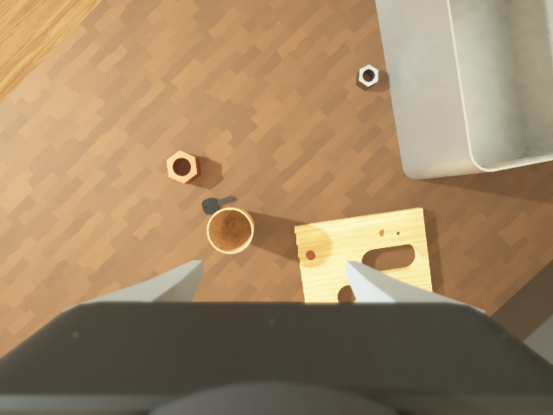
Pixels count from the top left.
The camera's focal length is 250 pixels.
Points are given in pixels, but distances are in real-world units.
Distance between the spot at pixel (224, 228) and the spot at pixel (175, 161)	0.11m
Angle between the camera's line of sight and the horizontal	87 degrees
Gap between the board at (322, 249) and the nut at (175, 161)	0.15m
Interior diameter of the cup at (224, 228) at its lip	0.05m
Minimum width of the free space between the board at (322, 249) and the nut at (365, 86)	0.18m
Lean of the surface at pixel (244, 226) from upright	90 degrees
